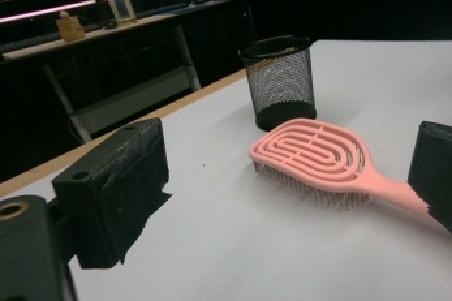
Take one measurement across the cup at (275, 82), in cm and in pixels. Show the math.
True size ≈ 7.6 cm
Endpoints: (249, 88), (310, 75)
Size in pixels = √((310 - 249)² + (88 - 75)²) = 62 px
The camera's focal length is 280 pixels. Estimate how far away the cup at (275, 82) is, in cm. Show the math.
Depth = focal length × true size / size in pixels = 280 × 7.6 / 62 = 34.3 cm
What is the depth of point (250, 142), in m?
0.352
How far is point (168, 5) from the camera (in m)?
1.675
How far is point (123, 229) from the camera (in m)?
0.073
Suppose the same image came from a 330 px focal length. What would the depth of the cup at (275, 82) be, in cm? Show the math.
Depth = focal length × true size / size in pixels = 330 × 7.6 / 62 = 40.5 cm
